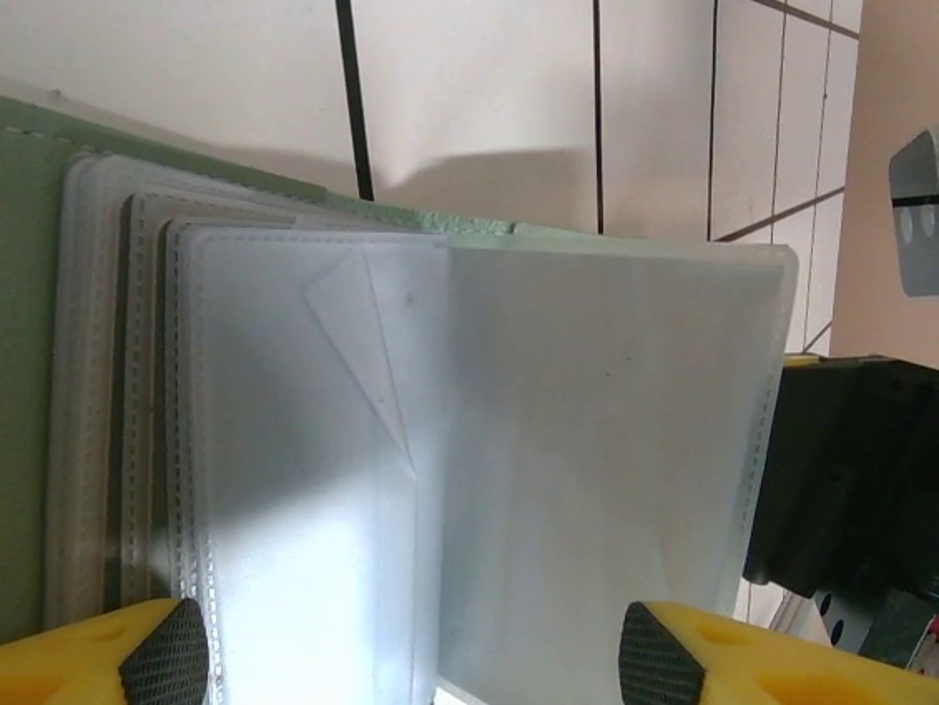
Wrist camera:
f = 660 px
The left/right gap between the gripper fingers and the green cover at (x=14, y=147) measures five centimetres to the left.
In the pointing direction, the distance still to close between the jaws and the green cover at (x=14, y=147) is two centimetres.
